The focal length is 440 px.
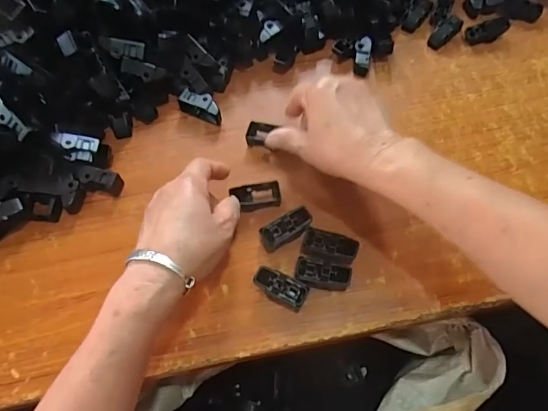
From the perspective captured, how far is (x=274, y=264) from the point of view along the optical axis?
1.397 feet

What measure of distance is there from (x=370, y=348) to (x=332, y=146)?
320 mm

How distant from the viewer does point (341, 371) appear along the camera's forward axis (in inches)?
21.32

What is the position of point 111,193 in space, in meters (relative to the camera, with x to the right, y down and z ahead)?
(-0.167, -0.012, 0.453)

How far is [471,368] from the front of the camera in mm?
417

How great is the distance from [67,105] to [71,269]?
16.7 cm

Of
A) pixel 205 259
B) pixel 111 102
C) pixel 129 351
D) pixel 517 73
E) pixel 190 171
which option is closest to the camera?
pixel 129 351

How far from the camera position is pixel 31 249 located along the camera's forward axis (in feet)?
1.422

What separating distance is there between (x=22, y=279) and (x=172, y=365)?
6.72 inches

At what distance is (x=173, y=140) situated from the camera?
0.486 m

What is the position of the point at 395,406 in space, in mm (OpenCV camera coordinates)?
(122, 204, 446)

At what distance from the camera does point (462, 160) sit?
0.466m

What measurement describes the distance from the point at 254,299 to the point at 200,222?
110mm

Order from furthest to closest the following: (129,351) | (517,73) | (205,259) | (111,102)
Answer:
(517,73) > (111,102) > (205,259) > (129,351)

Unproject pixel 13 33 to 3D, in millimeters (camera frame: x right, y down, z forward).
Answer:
(-251, -165, 426)

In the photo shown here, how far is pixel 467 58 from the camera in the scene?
20.52 inches

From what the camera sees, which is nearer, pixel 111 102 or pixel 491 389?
pixel 491 389

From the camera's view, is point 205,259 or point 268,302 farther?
point 268,302

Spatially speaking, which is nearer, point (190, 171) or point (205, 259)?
point (205, 259)

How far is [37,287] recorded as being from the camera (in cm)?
41.6

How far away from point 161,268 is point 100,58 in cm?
25.8

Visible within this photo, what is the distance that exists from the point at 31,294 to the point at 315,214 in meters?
0.283

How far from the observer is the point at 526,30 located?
21.16 inches
